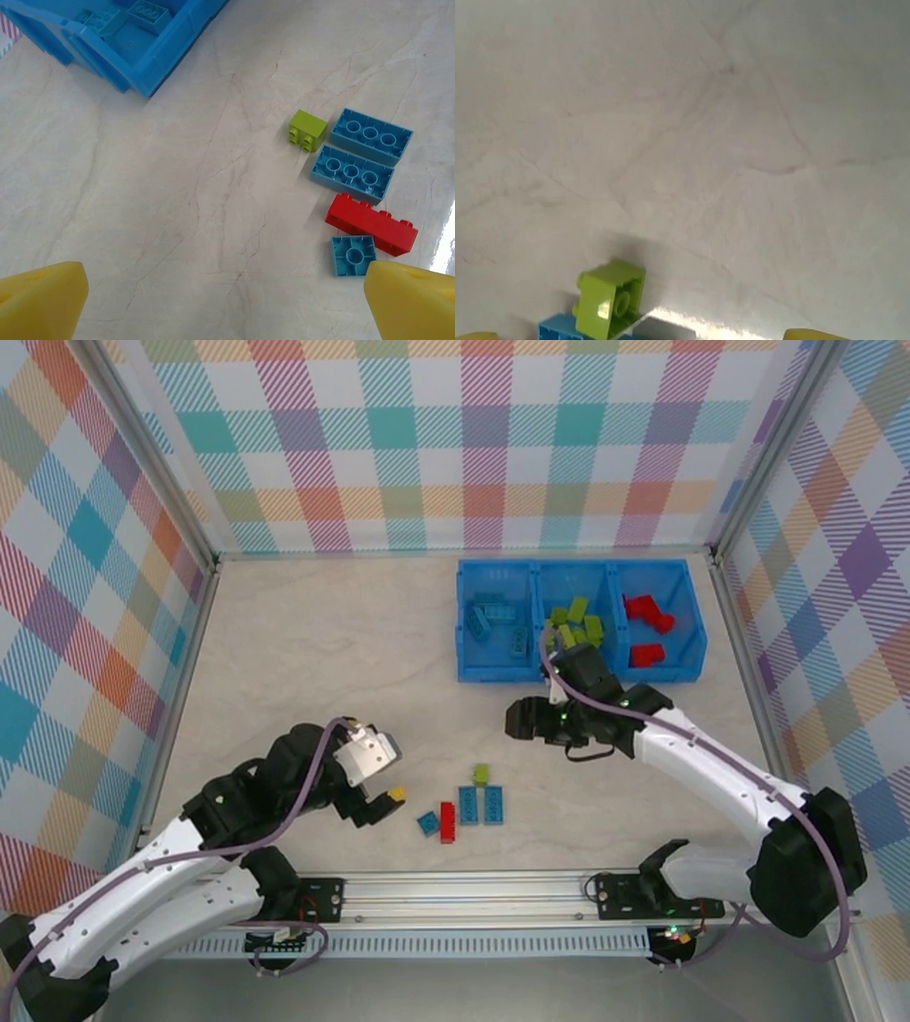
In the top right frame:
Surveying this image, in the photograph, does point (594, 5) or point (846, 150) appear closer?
point (846, 150)

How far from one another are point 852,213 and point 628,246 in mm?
112

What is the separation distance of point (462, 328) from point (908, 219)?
0.285 m

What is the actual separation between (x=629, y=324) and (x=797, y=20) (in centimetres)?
16.9

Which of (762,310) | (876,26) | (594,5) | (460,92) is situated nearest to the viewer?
(876,26)

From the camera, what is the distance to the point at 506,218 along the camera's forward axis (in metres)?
0.266

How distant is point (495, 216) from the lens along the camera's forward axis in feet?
0.882

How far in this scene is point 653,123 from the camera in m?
0.223

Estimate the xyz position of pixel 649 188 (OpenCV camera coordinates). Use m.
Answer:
(-0.018, 0.010, 0.226)

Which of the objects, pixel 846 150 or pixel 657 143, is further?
pixel 657 143

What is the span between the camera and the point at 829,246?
0.633 feet

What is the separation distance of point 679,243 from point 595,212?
2.09 inches

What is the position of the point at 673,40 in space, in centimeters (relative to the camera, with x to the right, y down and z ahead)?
(-0.5, -6.5, 21.8)

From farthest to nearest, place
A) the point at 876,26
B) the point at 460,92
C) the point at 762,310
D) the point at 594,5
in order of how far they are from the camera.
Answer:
the point at 460,92
the point at 594,5
the point at 762,310
the point at 876,26

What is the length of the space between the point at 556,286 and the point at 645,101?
0.124 meters

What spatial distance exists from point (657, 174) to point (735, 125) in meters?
0.047

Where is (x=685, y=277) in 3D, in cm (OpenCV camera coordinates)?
(0.1, 5.5, 21.9)

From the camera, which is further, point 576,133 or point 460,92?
point 460,92

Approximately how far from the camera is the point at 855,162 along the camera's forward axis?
0.618ft

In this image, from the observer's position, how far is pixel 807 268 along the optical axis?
19.7cm

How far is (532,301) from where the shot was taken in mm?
259

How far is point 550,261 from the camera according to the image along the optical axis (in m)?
0.252

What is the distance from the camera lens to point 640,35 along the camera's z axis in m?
0.225
